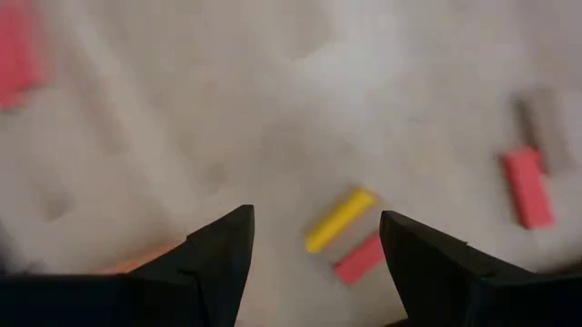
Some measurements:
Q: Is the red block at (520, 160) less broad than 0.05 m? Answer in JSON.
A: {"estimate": true}
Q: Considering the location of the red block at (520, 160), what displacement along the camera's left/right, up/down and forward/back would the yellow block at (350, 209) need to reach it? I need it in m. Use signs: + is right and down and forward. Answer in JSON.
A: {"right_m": 0.151, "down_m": -0.044, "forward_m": -0.005}
